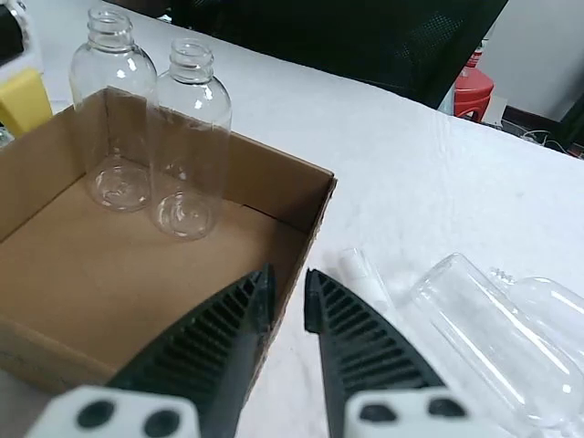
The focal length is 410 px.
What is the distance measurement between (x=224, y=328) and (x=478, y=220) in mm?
289

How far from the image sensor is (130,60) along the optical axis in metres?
0.21

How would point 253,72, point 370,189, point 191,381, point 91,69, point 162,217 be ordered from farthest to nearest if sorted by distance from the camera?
point 253,72
point 370,189
point 162,217
point 91,69
point 191,381

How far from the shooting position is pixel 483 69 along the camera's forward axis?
2.11 meters

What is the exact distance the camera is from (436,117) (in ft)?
1.43

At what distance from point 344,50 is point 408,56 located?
0.306ft

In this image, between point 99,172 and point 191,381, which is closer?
point 191,381

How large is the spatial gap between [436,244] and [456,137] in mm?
162

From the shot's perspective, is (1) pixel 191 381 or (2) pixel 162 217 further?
(2) pixel 162 217

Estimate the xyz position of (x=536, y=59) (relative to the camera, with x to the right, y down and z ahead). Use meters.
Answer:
(1.145, -0.783, 2.022)

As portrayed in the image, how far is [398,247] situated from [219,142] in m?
0.15

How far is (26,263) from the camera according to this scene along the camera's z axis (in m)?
0.22

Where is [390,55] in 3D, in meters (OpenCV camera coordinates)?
(0.125, -0.234, 0.589)

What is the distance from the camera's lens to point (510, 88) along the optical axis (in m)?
2.16

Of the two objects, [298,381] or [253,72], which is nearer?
[298,381]

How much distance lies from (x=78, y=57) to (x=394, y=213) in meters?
0.23

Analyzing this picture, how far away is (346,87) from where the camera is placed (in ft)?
1.43

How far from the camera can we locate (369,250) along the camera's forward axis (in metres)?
0.29

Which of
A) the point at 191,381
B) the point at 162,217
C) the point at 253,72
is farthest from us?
the point at 253,72

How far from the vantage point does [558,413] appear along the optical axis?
231 mm

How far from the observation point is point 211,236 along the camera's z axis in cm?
26.4

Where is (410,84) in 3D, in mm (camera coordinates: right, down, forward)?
(166, -208, 637)

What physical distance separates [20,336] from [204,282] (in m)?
0.10
